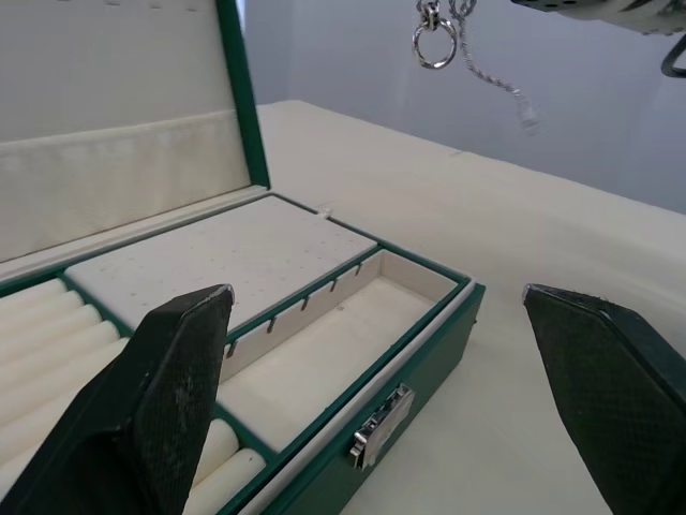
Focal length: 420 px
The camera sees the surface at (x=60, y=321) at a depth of 0.170 meters.
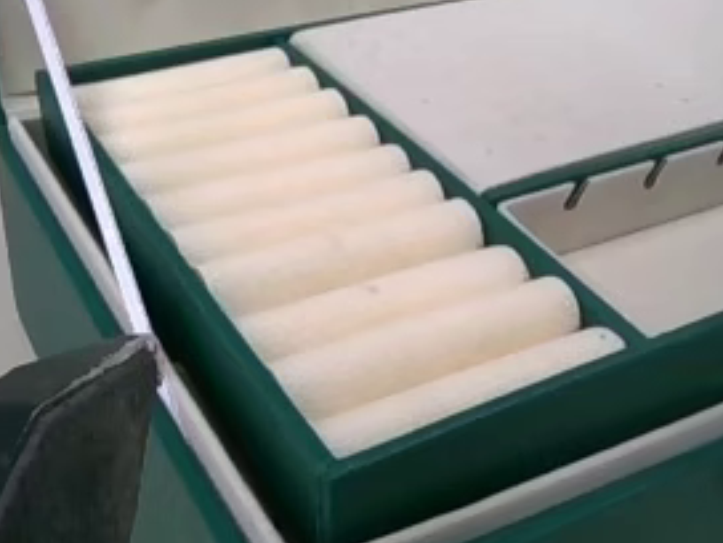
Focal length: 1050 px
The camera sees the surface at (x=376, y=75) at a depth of 0.268 meters.
